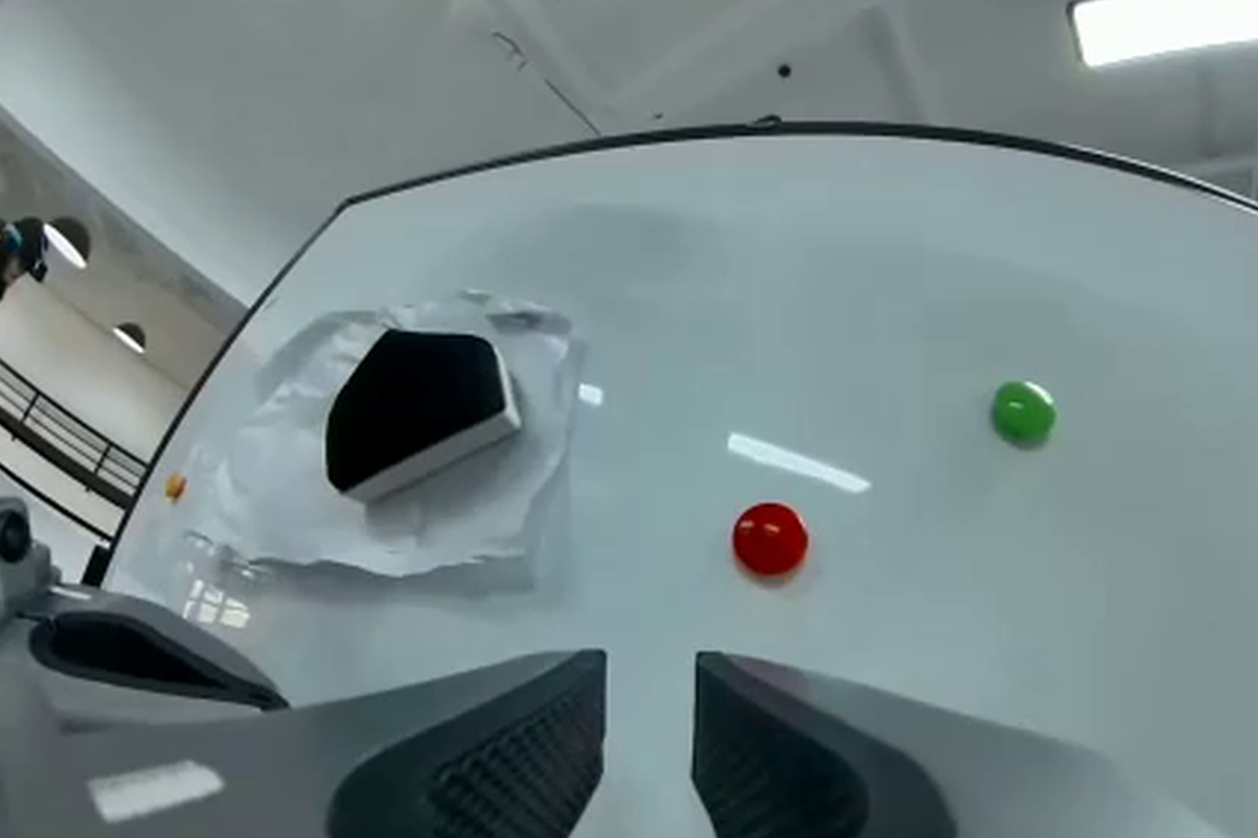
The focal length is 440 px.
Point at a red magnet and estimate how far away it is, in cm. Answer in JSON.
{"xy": [768, 537], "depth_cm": 17.1}
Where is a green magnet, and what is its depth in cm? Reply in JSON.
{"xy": [1025, 407], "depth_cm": 16.8}
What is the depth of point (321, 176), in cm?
181.4
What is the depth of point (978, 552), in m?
0.152
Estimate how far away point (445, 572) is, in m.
0.205
